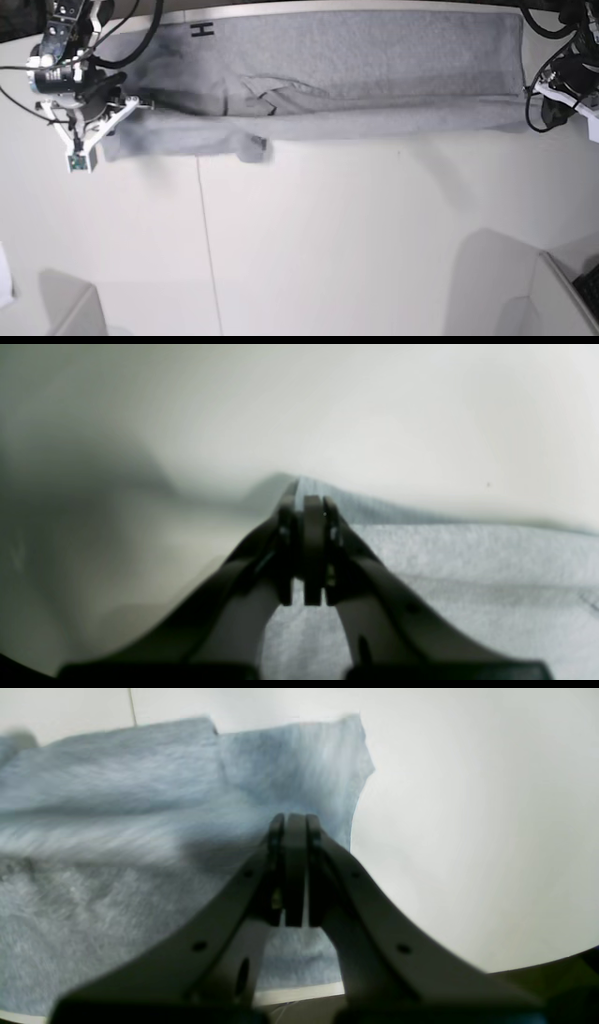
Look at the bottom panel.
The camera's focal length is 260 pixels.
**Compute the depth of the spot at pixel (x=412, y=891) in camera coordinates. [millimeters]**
about 230 mm

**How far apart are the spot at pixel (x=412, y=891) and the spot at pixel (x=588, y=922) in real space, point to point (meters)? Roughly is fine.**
about 0.19 m

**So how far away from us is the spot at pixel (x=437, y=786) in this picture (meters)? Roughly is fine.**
about 0.21 m

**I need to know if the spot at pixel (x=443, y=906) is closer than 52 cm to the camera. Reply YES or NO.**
YES

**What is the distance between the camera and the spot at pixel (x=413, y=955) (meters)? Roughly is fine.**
about 0.06 m

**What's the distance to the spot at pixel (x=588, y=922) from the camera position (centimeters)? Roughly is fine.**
about 25 cm

